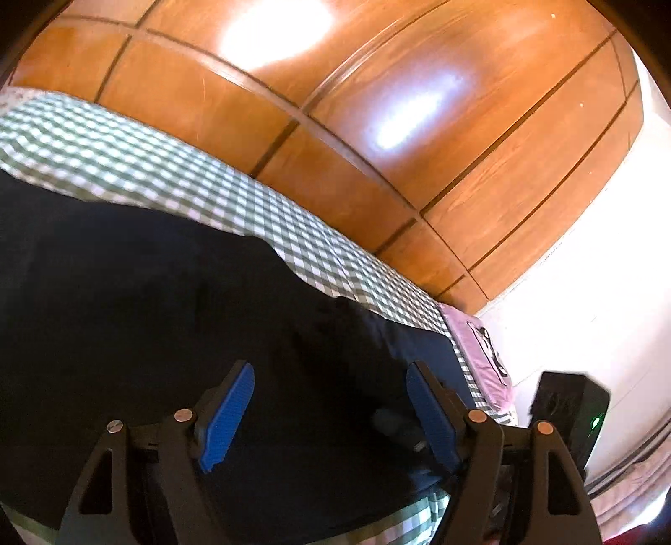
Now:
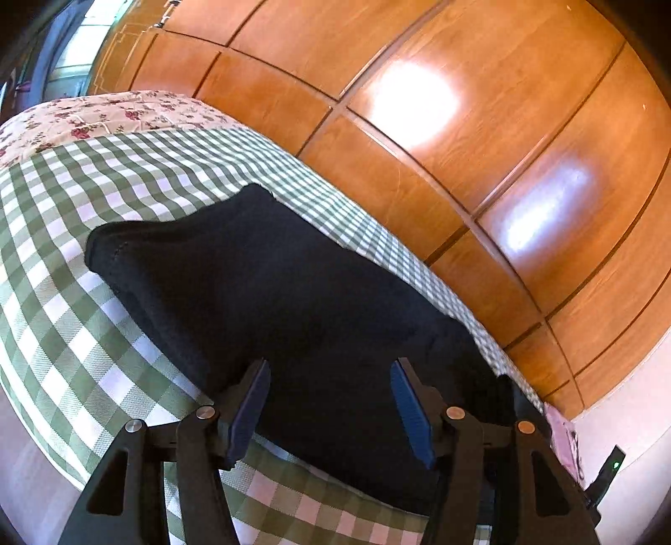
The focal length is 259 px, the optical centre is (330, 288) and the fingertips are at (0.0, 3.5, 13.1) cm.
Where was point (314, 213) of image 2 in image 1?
[78, 162]
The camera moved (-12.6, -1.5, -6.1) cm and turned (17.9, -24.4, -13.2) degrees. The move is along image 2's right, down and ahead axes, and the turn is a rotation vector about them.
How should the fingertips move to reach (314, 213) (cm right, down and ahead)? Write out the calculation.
In image 1: (78, 162)
Lens distortion: too large to triangulate
Estimated depth ≈ 33.5 cm
Right of the camera ≈ -2.2 cm
Down from the camera ≈ -10.0 cm
Offset = (right, down, depth) − fingertips = (-2.2, -10.0, 33.5) − (0.0, 3.5, 13.1) = (-2.2, -13.5, 20.4) cm
Between the fingers? no
